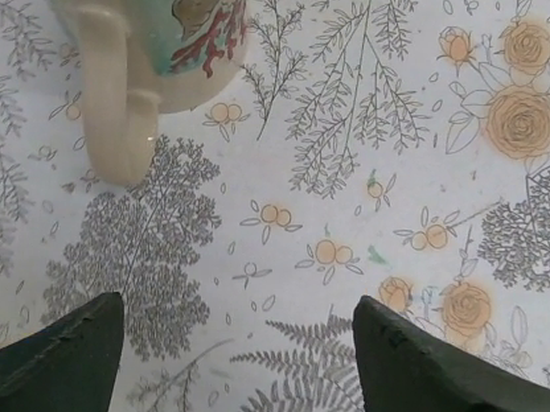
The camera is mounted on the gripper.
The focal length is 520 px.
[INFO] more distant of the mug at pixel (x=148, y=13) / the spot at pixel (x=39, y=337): the mug at pixel (x=148, y=13)
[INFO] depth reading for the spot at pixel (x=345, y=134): 28.6 cm
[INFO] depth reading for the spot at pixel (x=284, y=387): 27.4 cm
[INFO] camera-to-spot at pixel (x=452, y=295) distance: 28.3 cm
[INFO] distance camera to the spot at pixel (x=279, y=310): 27.7 cm
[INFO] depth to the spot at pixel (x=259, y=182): 28.1 cm
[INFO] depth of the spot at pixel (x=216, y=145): 28.1 cm
